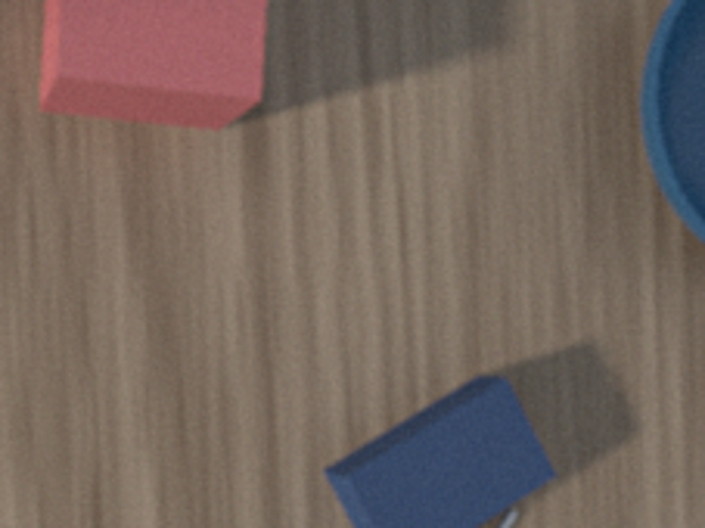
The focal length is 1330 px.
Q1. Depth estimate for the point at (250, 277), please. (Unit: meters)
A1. I'd say 0.434 meters.

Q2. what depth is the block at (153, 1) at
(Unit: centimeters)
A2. I'd estimate 37.2 centimeters.

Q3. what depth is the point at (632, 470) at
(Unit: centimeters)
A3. Approximately 47.4 centimeters.

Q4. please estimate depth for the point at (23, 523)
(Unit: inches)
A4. Maybe 16.1 inches.

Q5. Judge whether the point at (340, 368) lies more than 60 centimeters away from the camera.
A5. No.

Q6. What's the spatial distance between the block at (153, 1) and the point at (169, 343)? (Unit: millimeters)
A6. It comes to 112 millimeters.

